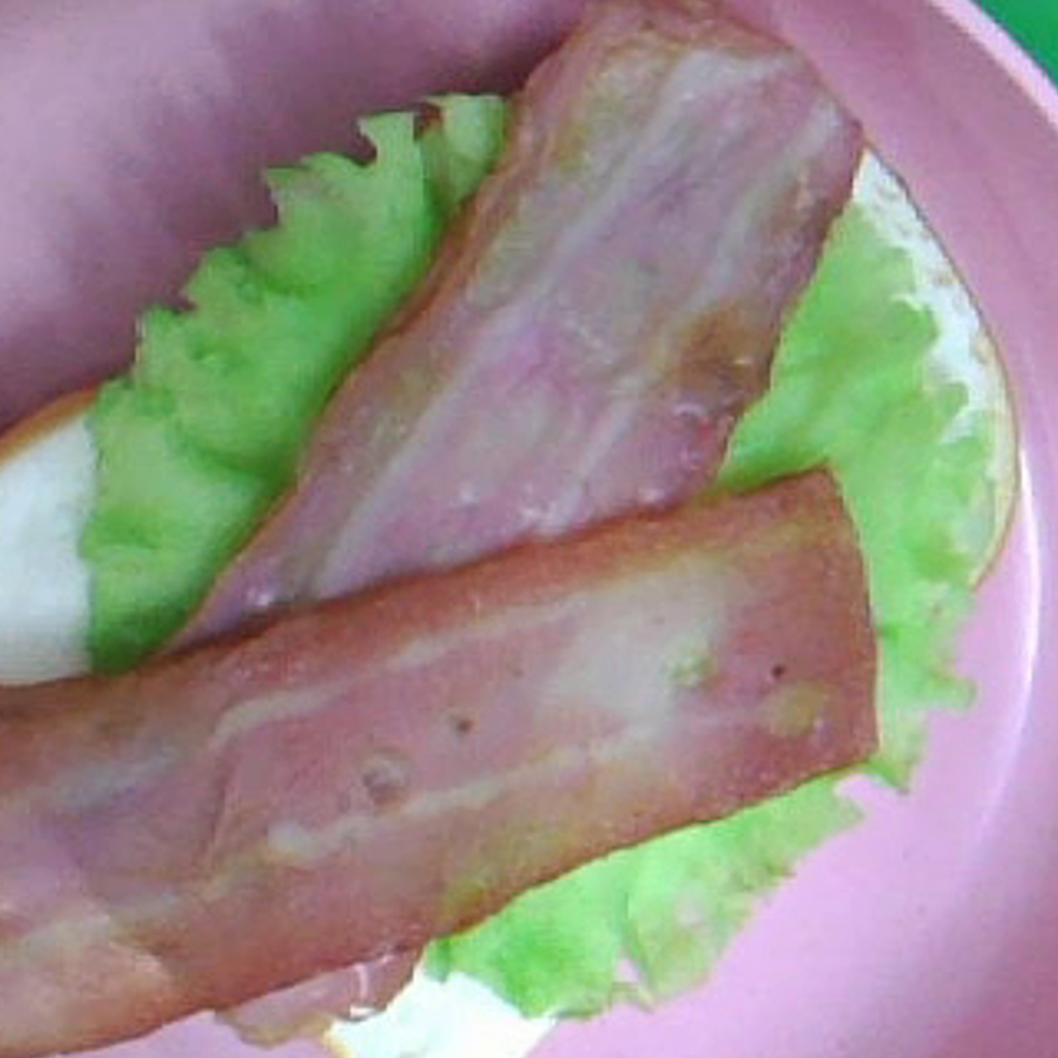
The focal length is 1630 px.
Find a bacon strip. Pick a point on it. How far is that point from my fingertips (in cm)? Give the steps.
Where the fingertips would meet: pixel (631, 905), depth ≈ 12.1 cm
Bacon strip: pixel (229, 821), depth ≈ 19.3 cm
Forward = object depth − fingertip depth = 19.3 − 12.1 = 7.2 cm
Right of the fingertips ≈ -4.7 cm
Down from the fingertips ≈ 0.9 cm
Total distance = √(forward² + right² + down²) = √(7.2² + (-4.7)² + 0.9²) = 8.6 cm
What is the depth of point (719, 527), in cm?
20.7
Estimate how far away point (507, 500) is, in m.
0.198
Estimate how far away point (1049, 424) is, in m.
0.240
